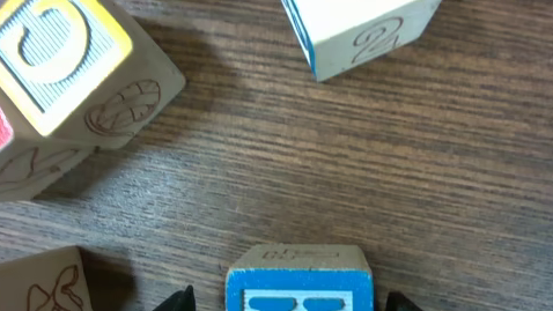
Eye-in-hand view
the spot at pixel (245,191) range from camera: 10.6 centimetres
farthest of the spot at pixel (113,38) and the spot at pixel (251,51): the spot at pixel (251,51)
distance camera to the spot at pixel (384,276): 9.9 centimetres
the spot at pixel (223,57) depth: 10.9 centimetres
camera-to-spot at pixel (161,242) distance: 10.9 centimetres
direct distance the spot at pixel (245,191)–the spot at pixel (251,51): 4.0 centimetres
the spot at pixel (145,230) z-depth: 10.9 centimetres
